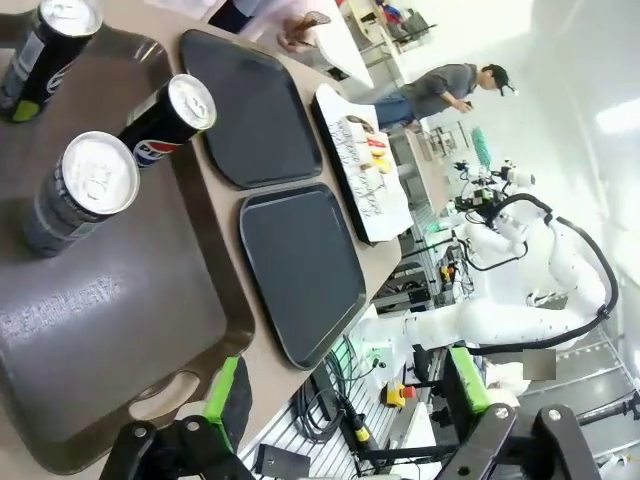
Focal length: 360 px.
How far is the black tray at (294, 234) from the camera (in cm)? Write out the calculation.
Actual span ≈ 26.7 cm
Edges: (280, 191), (331, 344)
Span in pixels = √((331 − 280)² + (344 − 191)²) = 161 px
Distance from the camera = focal length × actual span / span in pixels = 360 × 26.7 / 161 = 59.7 cm
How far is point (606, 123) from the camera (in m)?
2.94
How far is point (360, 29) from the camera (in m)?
4.01
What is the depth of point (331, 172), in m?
0.79
